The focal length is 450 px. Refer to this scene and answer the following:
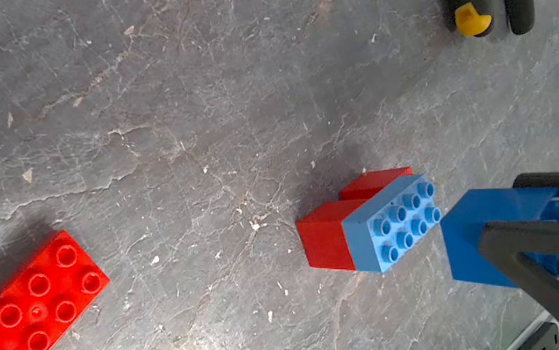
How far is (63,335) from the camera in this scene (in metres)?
0.20

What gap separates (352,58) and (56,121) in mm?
227

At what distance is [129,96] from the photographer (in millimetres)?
235

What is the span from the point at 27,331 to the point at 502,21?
20.63 inches

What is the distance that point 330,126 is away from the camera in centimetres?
33.9

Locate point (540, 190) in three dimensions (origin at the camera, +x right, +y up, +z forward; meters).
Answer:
(0.116, -0.009, 0.232)

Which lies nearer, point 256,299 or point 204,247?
point 204,247

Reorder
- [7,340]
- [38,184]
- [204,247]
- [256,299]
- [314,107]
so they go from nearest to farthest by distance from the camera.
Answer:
[7,340] < [38,184] < [204,247] < [256,299] < [314,107]

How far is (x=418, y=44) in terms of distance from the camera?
422 mm

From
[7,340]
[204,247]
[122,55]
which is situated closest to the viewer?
[7,340]

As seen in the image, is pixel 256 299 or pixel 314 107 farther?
pixel 314 107

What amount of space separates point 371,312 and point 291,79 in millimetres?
173

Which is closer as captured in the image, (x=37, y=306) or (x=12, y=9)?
(x=37, y=306)

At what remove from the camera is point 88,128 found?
21.8cm

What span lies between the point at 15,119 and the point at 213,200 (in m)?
0.11

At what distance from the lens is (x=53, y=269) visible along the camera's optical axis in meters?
0.18

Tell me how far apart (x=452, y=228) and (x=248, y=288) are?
11.6cm

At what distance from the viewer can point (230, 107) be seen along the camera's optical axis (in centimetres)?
28.0

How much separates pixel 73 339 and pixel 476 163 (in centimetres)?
40.1

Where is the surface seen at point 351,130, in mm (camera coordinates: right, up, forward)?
(49, 28, 354)

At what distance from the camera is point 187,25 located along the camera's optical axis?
265 mm

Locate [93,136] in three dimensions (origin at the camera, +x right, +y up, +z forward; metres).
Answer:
(-0.094, 0.018, 0.219)

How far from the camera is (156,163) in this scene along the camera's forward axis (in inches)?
9.52
